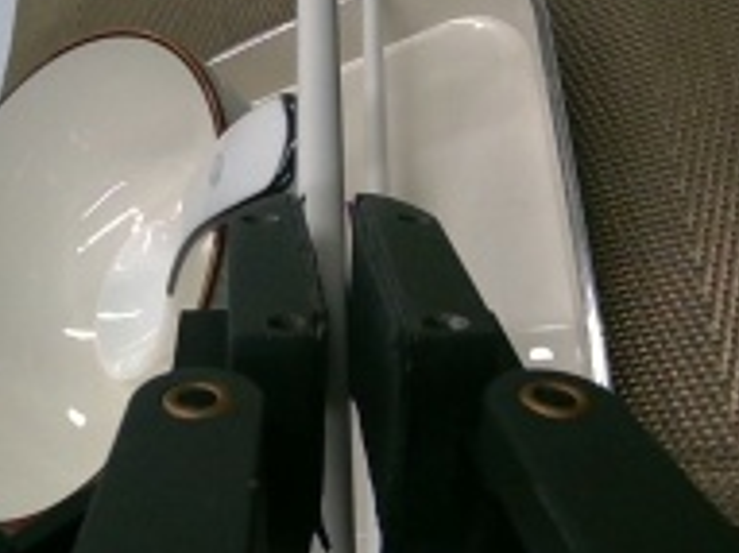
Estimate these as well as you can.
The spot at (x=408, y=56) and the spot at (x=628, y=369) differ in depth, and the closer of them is the spot at (x=628, y=369).
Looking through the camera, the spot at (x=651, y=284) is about 18.2 cm away.
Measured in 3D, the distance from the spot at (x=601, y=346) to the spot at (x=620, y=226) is 3.6 cm.
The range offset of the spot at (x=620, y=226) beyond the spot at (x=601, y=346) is 2.5 cm.
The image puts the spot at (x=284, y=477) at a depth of 8.0 cm.
